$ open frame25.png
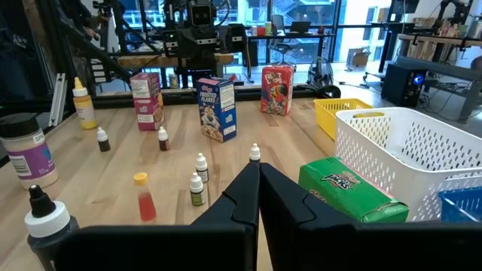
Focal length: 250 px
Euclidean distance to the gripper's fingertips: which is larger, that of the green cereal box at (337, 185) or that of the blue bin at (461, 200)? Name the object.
the blue bin
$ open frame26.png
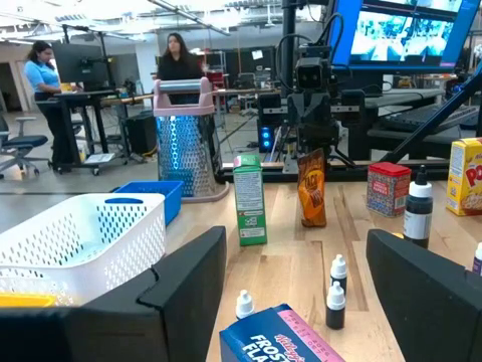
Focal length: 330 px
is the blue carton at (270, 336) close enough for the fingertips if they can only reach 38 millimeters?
nope
